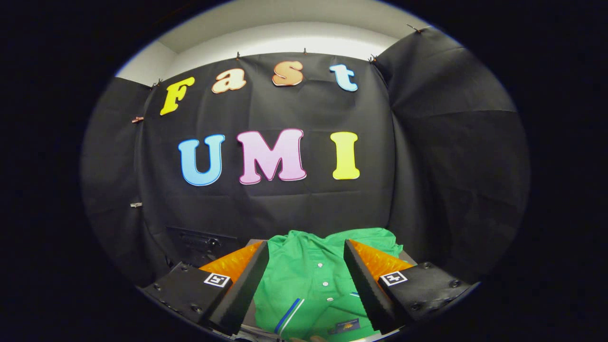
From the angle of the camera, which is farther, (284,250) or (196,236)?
(196,236)

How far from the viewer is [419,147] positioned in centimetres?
64.6

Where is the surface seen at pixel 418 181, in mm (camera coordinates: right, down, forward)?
(586, 23, 682)

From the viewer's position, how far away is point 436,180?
56.1 centimetres

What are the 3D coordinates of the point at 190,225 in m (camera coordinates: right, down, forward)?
(-0.717, 0.335, 0.703)

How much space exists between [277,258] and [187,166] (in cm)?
80.6

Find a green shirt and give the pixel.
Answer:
(311,280)

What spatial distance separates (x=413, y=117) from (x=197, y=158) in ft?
3.950

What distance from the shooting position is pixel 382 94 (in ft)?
2.559

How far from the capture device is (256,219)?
759 mm

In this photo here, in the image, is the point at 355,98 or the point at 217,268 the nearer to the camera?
the point at 217,268

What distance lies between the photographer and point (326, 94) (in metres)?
0.787

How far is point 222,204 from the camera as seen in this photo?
733mm

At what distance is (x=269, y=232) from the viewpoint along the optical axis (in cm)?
76.8

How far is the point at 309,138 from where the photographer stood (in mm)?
784

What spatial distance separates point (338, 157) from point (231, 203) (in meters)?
0.635

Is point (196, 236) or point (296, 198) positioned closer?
point (196, 236)

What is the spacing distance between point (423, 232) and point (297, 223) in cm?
70.9
